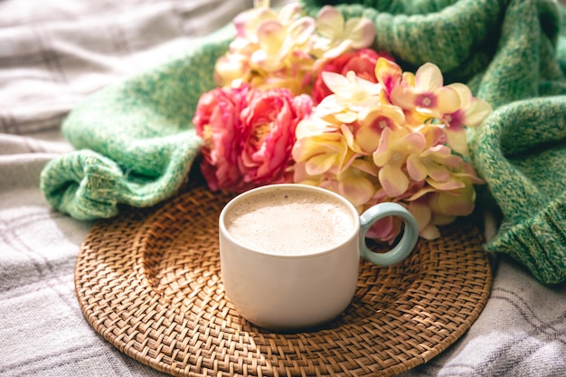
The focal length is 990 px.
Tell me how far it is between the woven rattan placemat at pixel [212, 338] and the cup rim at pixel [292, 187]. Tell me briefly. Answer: 119 mm or so.
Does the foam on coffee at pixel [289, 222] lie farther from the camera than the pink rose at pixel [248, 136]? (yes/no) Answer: no
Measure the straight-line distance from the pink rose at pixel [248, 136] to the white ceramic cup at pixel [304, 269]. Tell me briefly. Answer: It comes to 185 mm.
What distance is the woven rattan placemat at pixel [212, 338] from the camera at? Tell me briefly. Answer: The camera is 649 mm from the woven rattan placemat at pixel [212, 338].
